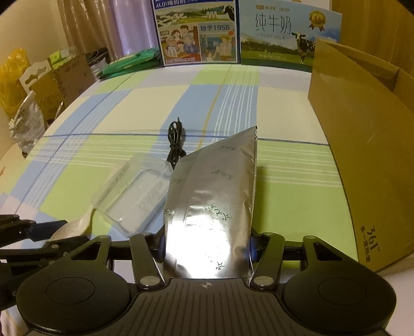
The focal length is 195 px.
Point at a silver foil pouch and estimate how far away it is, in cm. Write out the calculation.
Position in the image: (214, 196)
Endpoints: (165, 199), (253, 204)
Span in pixels = √((253 − 165)² + (204 − 199)²) = 88 px
Actual span ≈ 5.5 cm
Distance from the camera = focal length × actual span ÷ span in pixels = 195 × 5.5 ÷ 88 = 12.2 cm
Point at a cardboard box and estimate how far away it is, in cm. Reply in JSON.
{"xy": [362, 144], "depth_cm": 14.9}
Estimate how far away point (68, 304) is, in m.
0.037
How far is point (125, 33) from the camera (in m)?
1.120
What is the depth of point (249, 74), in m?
0.411
